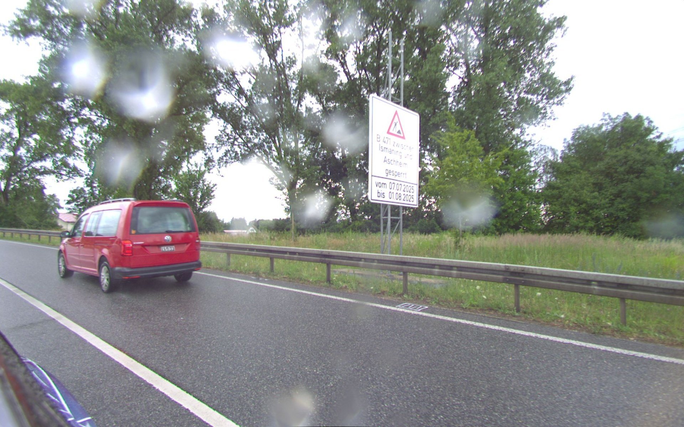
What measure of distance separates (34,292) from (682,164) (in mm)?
37004

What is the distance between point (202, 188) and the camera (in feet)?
91.7

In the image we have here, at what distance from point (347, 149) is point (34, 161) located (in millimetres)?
50915

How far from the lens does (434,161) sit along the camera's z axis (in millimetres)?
14748

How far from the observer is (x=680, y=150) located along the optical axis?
1006 inches

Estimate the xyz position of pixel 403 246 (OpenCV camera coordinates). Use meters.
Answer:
(2.64, 1.28, 13.97)

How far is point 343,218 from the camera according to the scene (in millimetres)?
39159

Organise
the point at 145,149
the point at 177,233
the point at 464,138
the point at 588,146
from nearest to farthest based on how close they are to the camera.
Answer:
the point at 177,233
the point at 464,138
the point at 588,146
the point at 145,149

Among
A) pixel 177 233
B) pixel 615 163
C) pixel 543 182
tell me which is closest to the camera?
pixel 177 233

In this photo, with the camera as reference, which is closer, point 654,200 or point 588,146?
point 654,200

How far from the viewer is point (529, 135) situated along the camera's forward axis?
31.0 m

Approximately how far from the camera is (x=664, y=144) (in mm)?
26188

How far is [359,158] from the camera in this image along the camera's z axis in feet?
118

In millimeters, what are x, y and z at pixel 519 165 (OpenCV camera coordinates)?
(14518, -3608, 28213)

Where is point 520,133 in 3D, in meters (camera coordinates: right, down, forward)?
(15.55, -6.49, 30.06)

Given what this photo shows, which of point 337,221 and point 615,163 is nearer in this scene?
point 615,163

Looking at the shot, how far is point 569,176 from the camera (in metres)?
30.6

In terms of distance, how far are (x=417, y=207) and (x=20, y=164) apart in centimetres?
6867

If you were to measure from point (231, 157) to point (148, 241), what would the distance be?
39221mm

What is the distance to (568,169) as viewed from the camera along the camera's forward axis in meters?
30.7

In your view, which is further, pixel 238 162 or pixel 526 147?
pixel 238 162

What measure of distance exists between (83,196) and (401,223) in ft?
193

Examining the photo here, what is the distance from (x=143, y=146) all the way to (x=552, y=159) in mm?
42451
